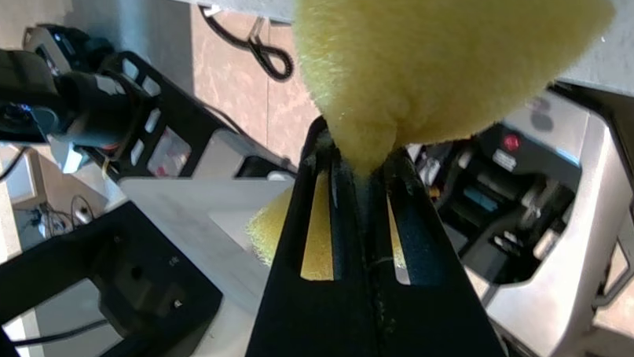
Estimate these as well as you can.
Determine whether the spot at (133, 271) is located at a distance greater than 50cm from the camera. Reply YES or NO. NO
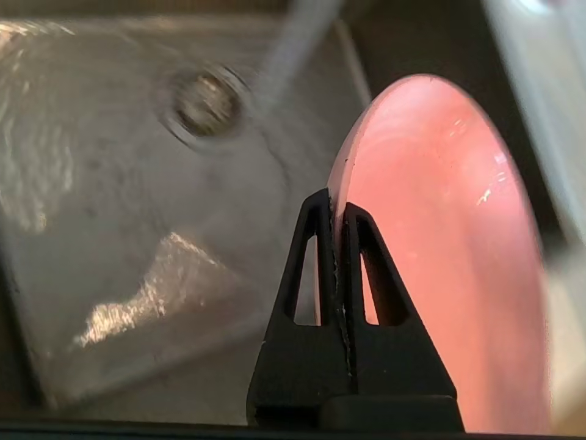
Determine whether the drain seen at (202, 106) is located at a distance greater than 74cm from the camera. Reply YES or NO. NO
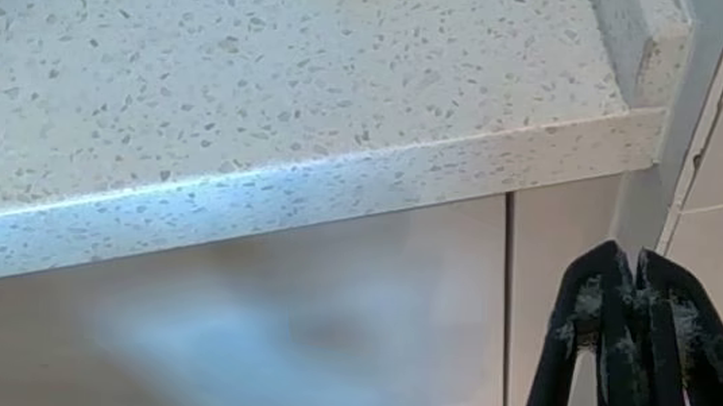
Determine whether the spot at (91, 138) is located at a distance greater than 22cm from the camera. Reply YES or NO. YES
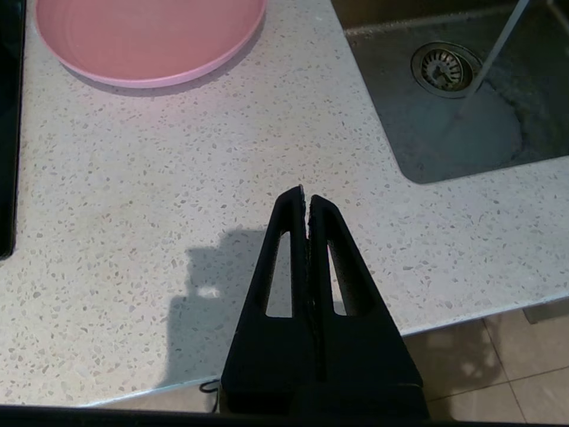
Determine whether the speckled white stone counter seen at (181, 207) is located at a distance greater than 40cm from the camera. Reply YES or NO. NO
